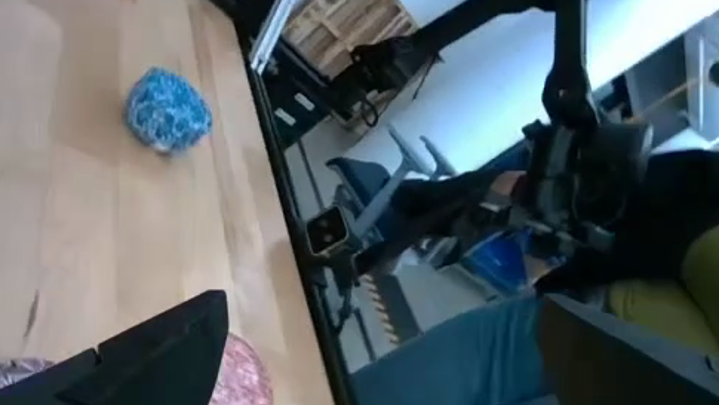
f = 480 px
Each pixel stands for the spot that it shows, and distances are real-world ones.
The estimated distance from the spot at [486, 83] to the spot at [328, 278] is 2.81 m.
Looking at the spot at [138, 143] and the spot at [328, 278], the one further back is the spot at [328, 278].
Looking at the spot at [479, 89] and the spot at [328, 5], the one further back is the spot at [328, 5].
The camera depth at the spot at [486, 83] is 3.03 m.
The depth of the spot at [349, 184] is 2.13 m.
